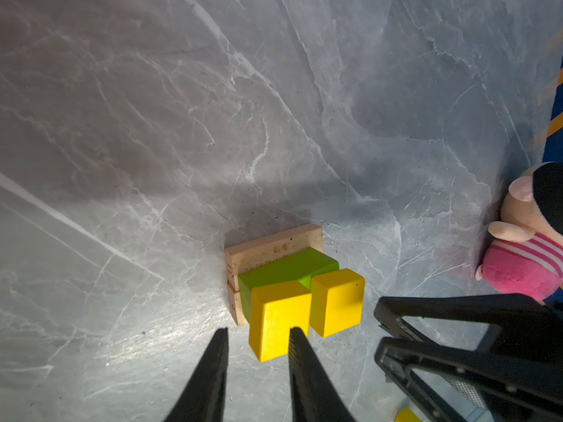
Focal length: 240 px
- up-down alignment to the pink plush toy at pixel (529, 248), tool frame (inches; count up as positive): -3.6
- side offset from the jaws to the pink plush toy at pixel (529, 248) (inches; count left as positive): -13.8
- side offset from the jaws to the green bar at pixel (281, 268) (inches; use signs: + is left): -0.6
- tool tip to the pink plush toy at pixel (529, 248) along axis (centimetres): 18.4
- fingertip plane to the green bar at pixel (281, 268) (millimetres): 61
